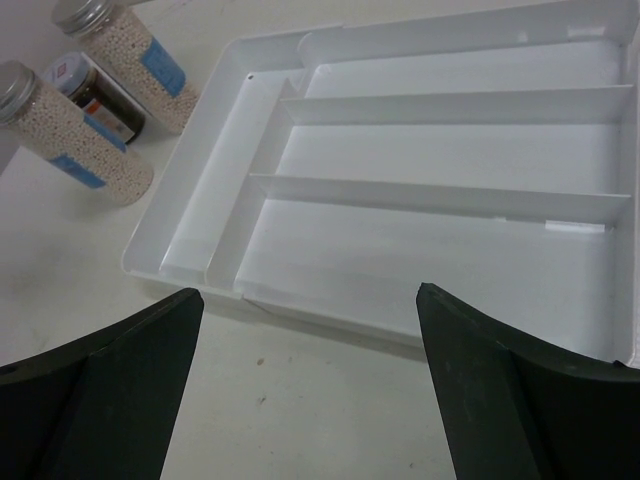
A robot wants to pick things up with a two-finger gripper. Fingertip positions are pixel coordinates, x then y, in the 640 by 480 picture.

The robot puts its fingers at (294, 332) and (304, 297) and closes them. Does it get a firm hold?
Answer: Yes

